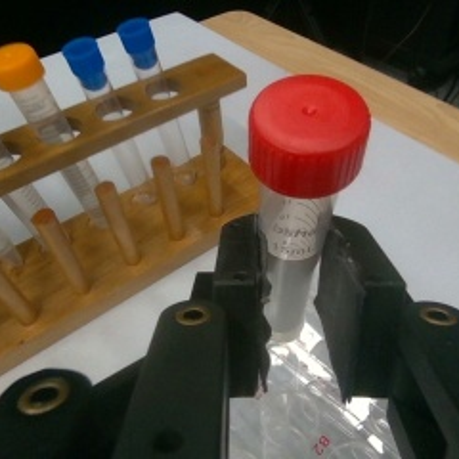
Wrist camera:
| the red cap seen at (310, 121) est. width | 1.6 cm |
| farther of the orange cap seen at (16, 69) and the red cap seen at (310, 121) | the orange cap |
